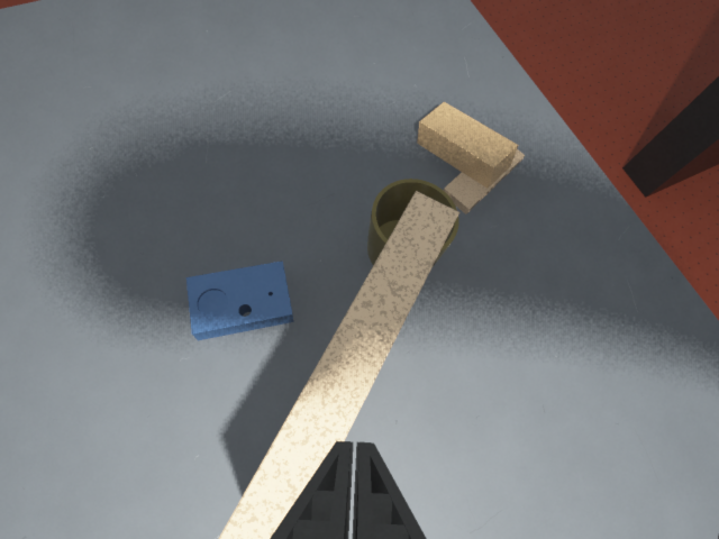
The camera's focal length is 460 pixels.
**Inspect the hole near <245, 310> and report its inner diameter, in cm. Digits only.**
1.2

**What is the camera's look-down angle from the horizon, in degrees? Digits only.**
67

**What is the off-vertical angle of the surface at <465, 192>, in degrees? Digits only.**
90

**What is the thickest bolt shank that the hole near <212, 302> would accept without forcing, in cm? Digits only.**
2.8

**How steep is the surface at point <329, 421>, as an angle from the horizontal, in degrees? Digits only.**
0

